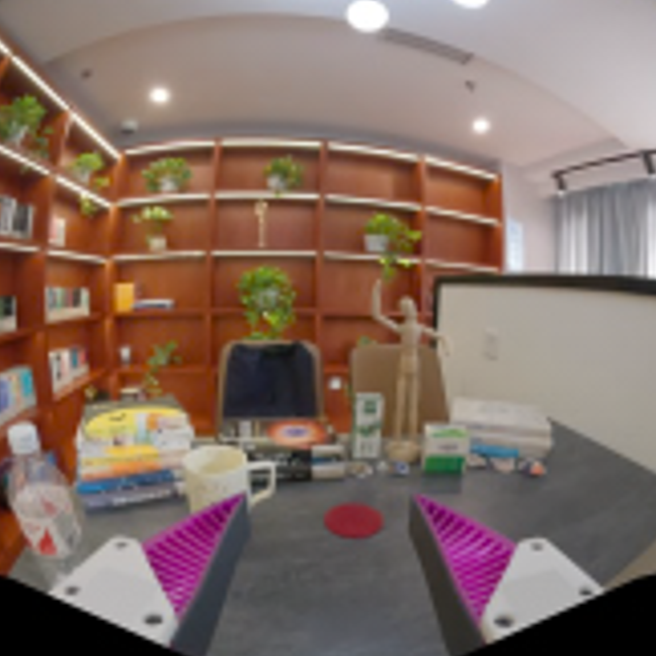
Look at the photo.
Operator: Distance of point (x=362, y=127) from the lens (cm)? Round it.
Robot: 245 centimeters.
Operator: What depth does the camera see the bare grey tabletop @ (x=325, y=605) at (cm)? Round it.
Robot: 30 centimeters.
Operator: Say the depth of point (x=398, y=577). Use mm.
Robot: 340 millimeters.
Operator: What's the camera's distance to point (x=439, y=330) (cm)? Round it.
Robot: 164 centimeters.
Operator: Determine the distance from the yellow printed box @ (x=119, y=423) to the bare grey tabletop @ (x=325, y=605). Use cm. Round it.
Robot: 46 centimeters.
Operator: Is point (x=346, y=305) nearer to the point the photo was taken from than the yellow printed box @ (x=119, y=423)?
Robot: No.
